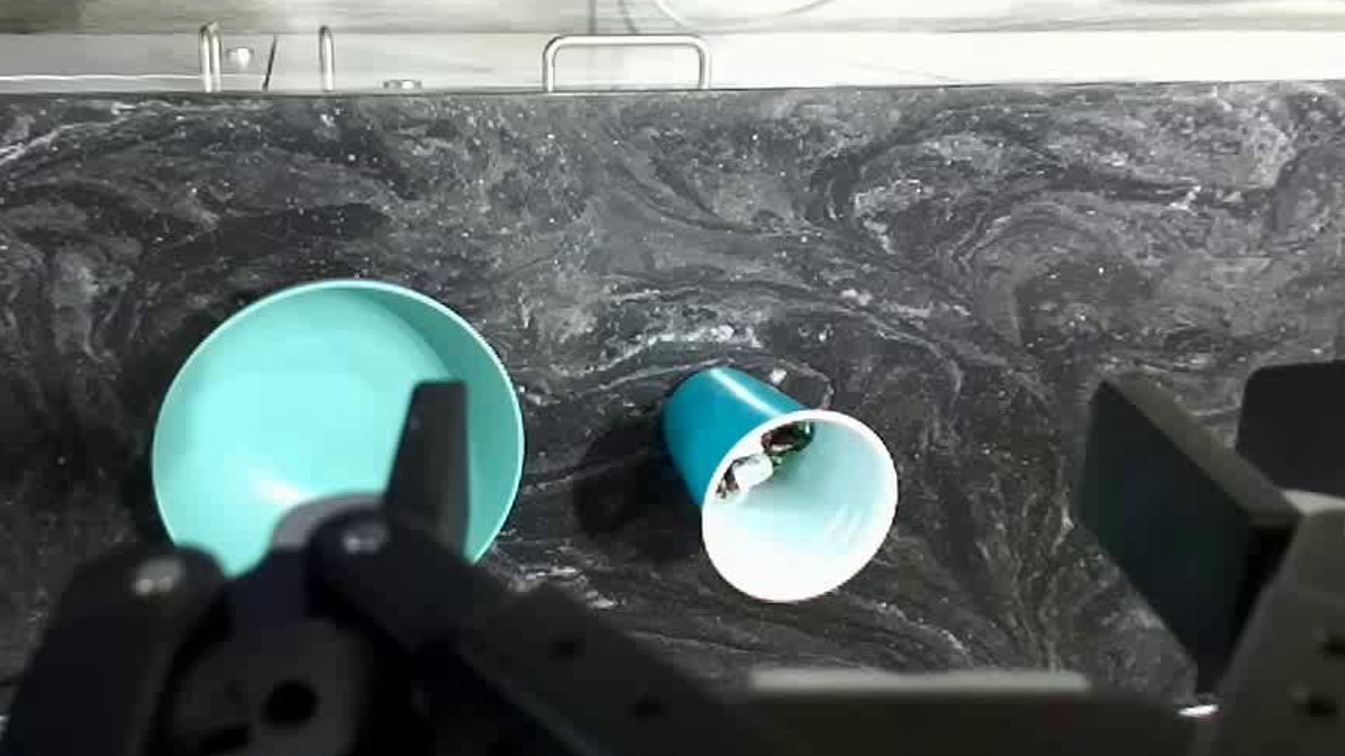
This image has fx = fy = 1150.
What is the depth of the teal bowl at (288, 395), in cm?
53.1
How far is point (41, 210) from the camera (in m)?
0.537
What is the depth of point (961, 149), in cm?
63.6
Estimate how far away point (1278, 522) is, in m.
0.124
